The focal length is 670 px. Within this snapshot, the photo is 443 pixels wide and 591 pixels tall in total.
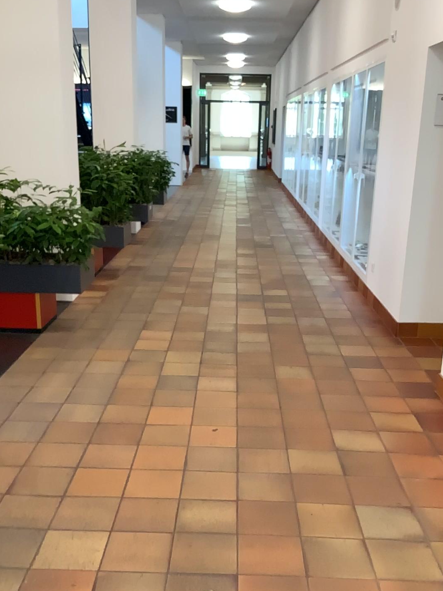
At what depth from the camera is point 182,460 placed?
127 inches

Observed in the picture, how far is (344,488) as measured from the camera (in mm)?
2991

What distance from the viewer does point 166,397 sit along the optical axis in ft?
13.1

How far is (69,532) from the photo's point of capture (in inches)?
103

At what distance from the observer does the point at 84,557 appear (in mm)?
2471

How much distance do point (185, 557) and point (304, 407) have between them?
62.0 inches

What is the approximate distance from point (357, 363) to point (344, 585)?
94.9 inches

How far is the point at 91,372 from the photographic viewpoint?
437 centimetres

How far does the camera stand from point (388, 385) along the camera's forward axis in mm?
4243

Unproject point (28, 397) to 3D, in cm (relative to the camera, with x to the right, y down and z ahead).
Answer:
(-114, 61, 394)

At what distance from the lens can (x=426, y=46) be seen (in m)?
4.54

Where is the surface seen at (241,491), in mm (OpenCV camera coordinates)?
(90, 878, 2958)

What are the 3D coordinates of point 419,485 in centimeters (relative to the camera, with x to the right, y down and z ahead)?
(91, 87, 304)

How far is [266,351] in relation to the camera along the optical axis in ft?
15.9
